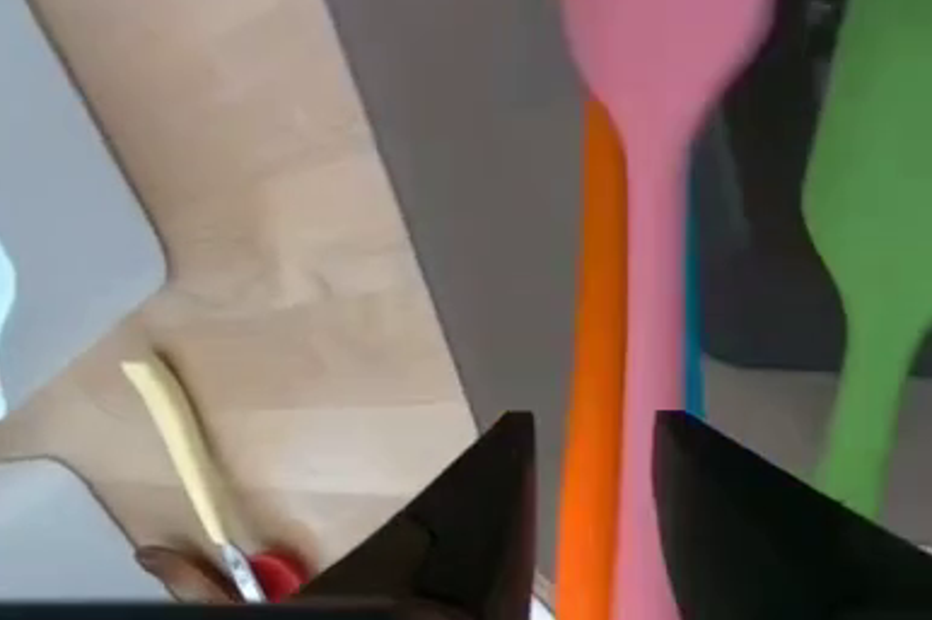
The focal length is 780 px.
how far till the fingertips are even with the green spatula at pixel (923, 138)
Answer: Around 4.1 cm to go.
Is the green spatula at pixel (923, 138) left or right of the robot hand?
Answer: I'd say right.
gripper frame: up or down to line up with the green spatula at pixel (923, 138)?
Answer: Shift up.
